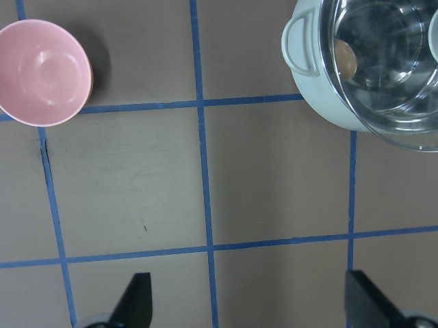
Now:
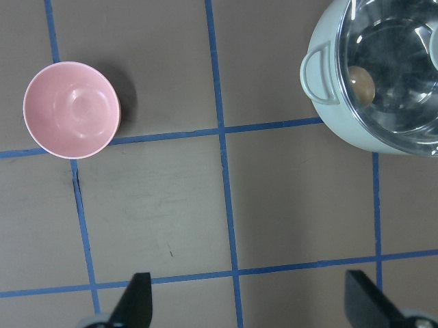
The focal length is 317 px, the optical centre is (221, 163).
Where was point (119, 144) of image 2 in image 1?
[91, 113]
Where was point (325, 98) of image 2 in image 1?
[305, 68]
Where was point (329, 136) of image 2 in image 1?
[309, 113]
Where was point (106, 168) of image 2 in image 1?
[77, 138]
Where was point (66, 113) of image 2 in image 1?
[33, 77]
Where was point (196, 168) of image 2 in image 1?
[173, 141]
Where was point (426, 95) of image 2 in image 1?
[406, 74]
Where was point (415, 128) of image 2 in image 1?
[394, 107]
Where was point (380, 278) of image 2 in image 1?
[351, 255]
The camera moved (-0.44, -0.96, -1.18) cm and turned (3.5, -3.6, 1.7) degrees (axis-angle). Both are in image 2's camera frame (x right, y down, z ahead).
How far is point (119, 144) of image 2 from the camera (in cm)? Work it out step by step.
Match in image 1: (91, 113)
Lens distortion: small
With the camera's turn undone = (91, 113) rotated by (-3.5, 3.6, -1.7) degrees = (113, 137)
Disparity in y = 137 − 144 = -7 px, too small to triangulate
Depth ≈ 50.0 cm
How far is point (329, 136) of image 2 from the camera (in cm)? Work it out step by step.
Match in image 1: (309, 113)
Lens distortion: small
With the camera's turn undone = (309, 113) rotated by (-3.5, 3.6, -1.7) degrees = (329, 129)
Disparity in y = 129 − 136 = -7 px, too small to triangulate
Depth ≈ 49.8 cm
